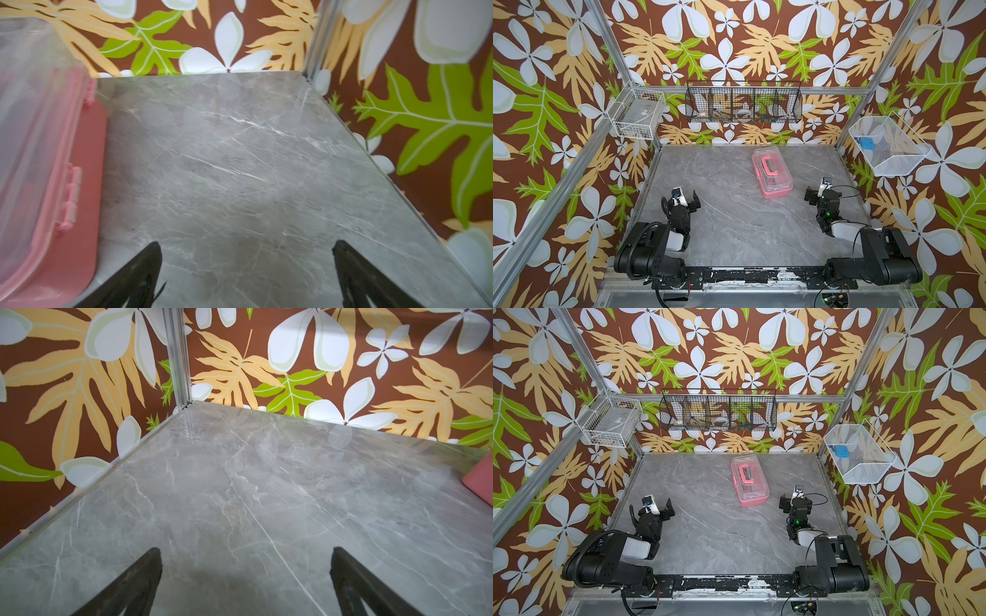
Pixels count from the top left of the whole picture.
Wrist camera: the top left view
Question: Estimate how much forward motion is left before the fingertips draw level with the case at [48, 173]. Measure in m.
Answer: 0.053 m

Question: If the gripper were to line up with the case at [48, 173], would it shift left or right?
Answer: left

